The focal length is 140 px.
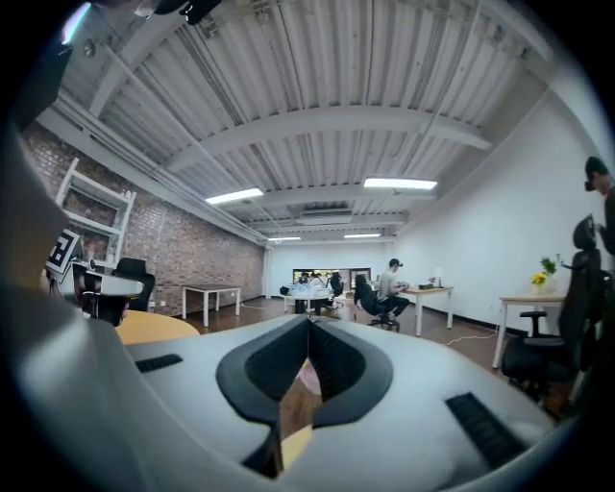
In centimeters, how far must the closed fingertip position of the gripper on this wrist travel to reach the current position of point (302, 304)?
270.3

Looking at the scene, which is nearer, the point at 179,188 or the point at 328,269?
the point at 179,188

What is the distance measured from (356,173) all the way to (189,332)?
2.98 meters

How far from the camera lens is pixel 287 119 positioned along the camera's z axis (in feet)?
4.34

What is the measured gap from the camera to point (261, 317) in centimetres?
310.4

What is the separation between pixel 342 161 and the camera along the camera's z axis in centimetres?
219.4

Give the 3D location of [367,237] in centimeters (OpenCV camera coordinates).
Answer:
(203.1, -21.0, 489.5)

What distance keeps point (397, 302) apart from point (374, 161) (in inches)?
95.35

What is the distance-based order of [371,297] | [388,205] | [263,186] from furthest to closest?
[388,205], [263,186], [371,297]

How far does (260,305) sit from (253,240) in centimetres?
227.9

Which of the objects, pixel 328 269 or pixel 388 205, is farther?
pixel 328 269

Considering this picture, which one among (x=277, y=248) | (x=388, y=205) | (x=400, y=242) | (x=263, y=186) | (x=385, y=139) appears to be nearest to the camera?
(x=385, y=139)

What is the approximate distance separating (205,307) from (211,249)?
63.32 inches

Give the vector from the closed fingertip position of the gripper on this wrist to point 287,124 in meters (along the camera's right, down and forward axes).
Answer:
(-0.233, -1.366, 1.219)

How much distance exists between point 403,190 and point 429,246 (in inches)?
60.91

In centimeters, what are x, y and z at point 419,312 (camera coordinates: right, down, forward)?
(172.1, 108.3, 183.5)

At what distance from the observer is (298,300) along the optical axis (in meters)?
2.23

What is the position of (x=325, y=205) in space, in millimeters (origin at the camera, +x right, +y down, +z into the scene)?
(410, -1014, 3724)

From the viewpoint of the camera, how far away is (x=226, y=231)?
3.85 meters

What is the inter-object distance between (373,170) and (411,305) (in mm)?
3770

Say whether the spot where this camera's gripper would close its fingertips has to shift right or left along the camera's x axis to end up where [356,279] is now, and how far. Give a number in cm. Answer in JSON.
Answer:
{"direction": "right", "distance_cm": 82.1}

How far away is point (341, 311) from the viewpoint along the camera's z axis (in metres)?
3.64

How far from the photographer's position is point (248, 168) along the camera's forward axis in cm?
230.3

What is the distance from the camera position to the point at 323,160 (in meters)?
2.20

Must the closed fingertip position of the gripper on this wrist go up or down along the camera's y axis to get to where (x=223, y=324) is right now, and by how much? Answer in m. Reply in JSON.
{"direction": "down", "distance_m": 1.497}

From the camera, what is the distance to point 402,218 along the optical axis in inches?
154.92

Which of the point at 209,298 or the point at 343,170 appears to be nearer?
the point at 343,170
